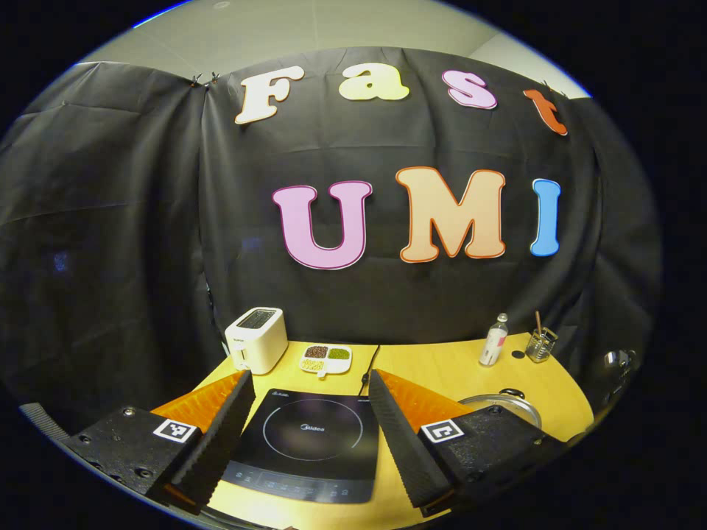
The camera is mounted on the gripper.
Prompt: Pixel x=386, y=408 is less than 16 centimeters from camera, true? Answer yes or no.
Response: Yes.

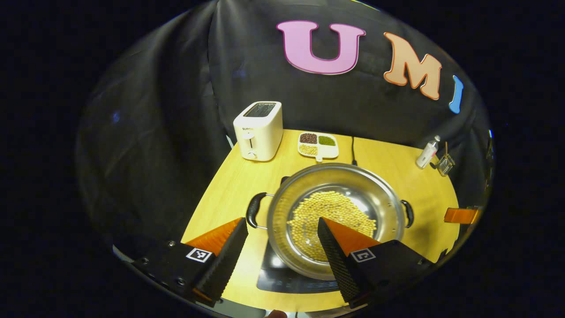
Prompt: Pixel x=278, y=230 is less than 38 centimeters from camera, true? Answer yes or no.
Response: Yes.

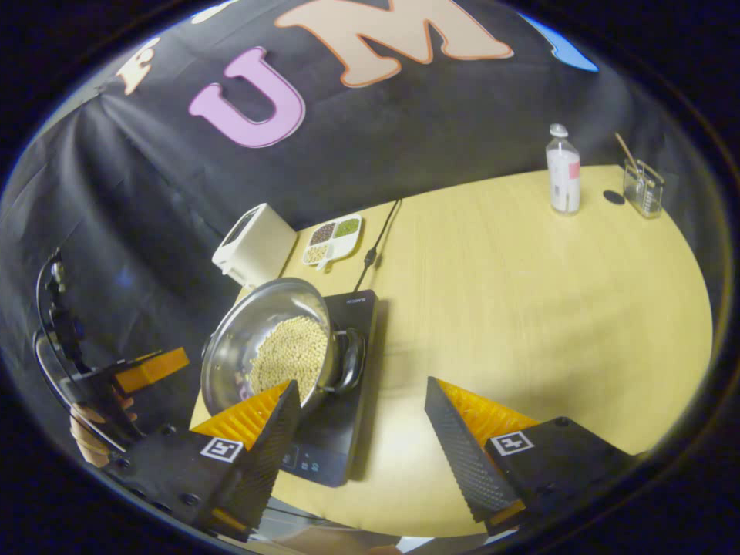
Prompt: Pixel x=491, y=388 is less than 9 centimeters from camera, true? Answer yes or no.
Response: No.

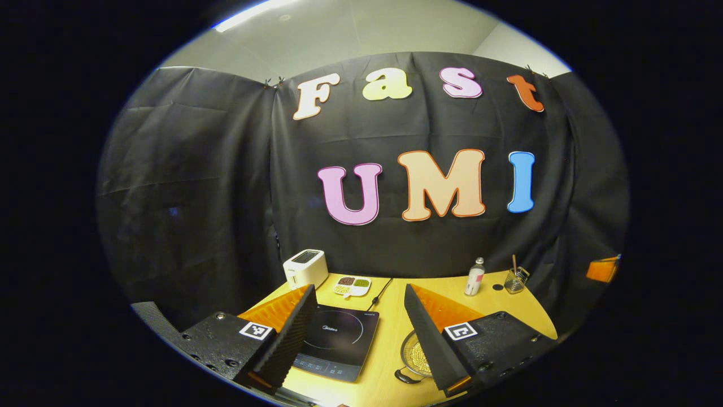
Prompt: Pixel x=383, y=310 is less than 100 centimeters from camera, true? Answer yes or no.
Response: Yes.

